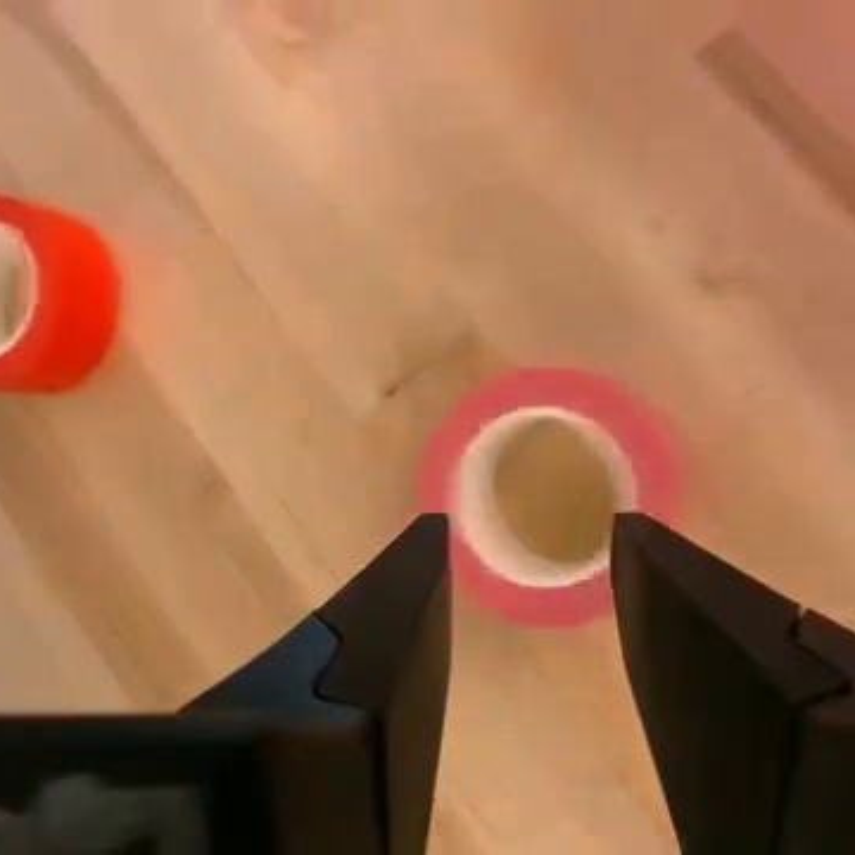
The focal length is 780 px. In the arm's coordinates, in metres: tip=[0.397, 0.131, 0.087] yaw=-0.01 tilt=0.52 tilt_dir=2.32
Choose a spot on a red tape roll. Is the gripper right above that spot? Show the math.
Red tape roll: at (537, 497)
Spot straight below the gripper: (648, 503)
Error right in the picture ~ -0.029 m
Error up in the picture ~ 0.001 m
Picture right, in the arm's axes = (cos(yaw), sin(yaw)) = (cos(-0.01), sin(-0.01)) = (1.000, -0.010)
Picture up, in the arm's axes = (-sin(yaw), cos(yaw)) = (0.010, 1.000)
Move = error right * picture right + error up * picture up = -0.029 * (1.000, -0.010) + 0.001 * (0.010, 1.000) = (-0.029, 0.001) m
New position = tip + move = (0.397, 0.131) + (-0.029, 0.001) = (0.368, 0.132) m
Distance to move = sqrt((-0.029)**2 + 0.001**2) = 0.029 m
Lined up (within 0.02 m)? 0.029 >= 0.02, so no
